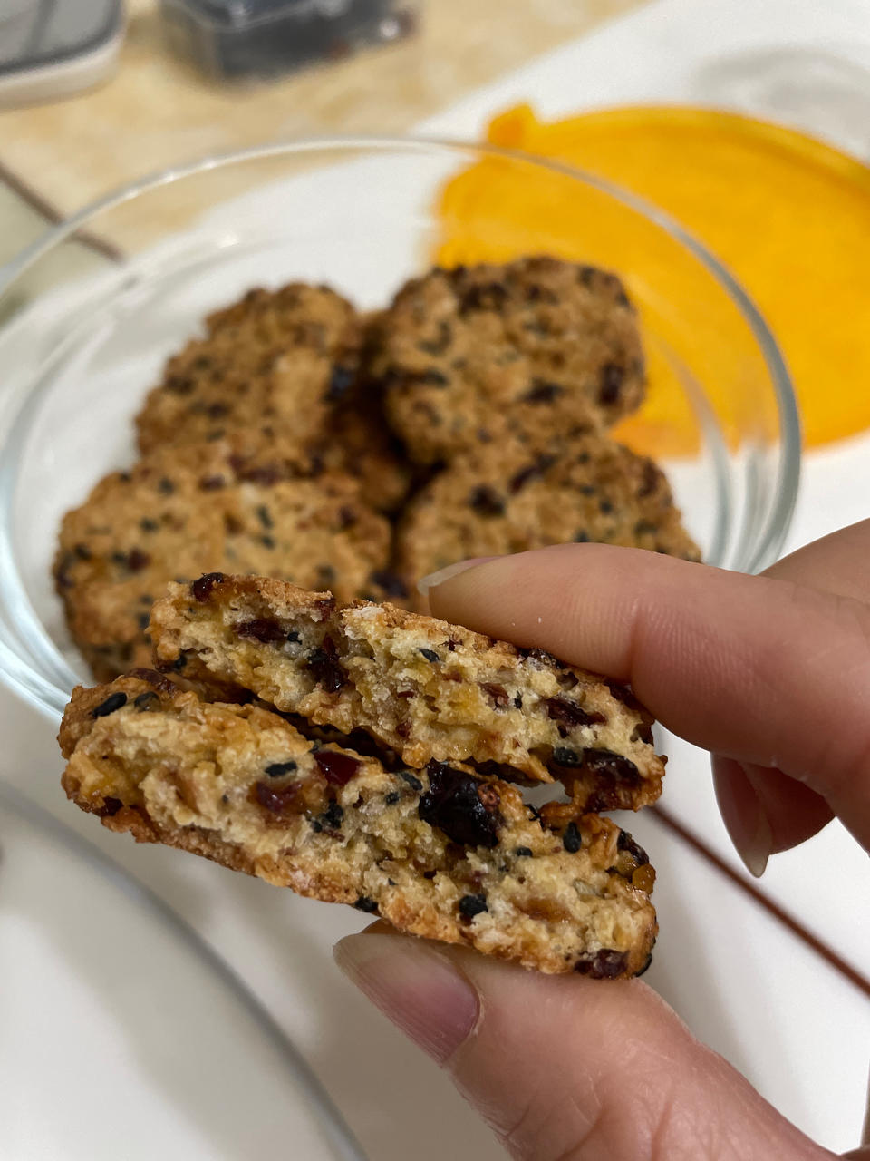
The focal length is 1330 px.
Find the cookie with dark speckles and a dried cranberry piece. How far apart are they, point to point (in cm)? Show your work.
Cookie with dark speckles: at (361, 830), depth: about 11.4 cm
Dried cranberry piece: at (460, 807), depth: about 11.3 cm
Gap in the image plane: about 0.9 cm
Depth gap = 11.4 - 11.3 = 0.1 cm
Total distance = sqrt(gap in the image plane^2 + depth gap^2) = sqrt(0.9^2 + 0.1^2) = 0.9 cm
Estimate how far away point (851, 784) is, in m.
0.123
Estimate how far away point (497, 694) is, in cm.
11.6
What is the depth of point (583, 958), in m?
0.111
